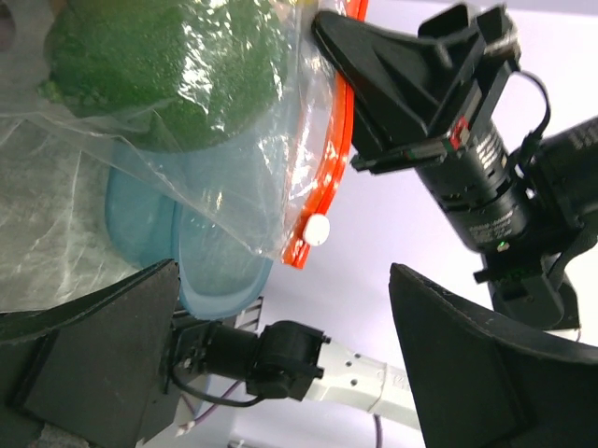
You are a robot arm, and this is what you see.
Between the zipper at pixel (329, 158) and the green fruit at pixel (159, 65), which sits closer to the tool tip? Tell me briefly.
The closer one is the zipper.
